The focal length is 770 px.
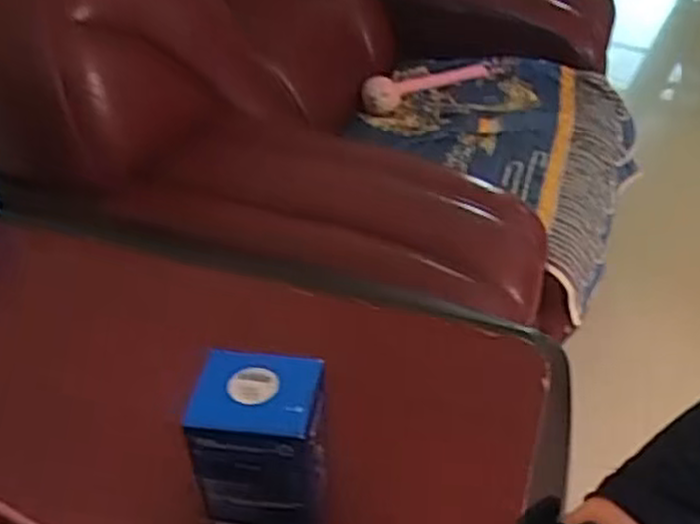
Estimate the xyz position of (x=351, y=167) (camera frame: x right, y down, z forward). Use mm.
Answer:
(7, -146, 1227)

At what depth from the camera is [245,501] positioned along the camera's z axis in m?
0.566

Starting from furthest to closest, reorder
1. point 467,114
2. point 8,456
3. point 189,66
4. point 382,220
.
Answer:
point 467,114
point 189,66
point 382,220
point 8,456

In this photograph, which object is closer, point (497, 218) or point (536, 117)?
point (497, 218)

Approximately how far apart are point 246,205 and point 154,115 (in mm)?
198

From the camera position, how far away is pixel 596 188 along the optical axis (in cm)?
152.0

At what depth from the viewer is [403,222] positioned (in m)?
1.157

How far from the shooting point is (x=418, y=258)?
44.42 inches

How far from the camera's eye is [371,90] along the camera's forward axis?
1.750 metres

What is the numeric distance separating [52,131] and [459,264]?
598 millimetres

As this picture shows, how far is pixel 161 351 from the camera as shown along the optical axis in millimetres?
780

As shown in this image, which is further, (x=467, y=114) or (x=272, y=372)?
(x=467, y=114)

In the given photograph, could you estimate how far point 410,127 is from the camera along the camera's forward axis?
167.8 centimetres

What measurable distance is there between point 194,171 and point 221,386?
0.684 m

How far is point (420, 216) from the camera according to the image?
3.856 feet

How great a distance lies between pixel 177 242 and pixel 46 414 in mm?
412

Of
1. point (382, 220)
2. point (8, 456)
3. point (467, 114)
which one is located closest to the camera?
point (8, 456)

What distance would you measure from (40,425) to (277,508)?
310 millimetres

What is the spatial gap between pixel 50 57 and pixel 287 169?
337 millimetres

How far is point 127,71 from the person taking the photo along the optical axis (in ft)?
3.922

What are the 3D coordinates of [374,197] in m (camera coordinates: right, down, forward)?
(0.041, -0.096, 1.181)

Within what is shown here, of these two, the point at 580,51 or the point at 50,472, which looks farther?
the point at 580,51

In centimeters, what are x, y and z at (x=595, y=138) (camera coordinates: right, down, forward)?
(52.9, -26.3, 161.3)
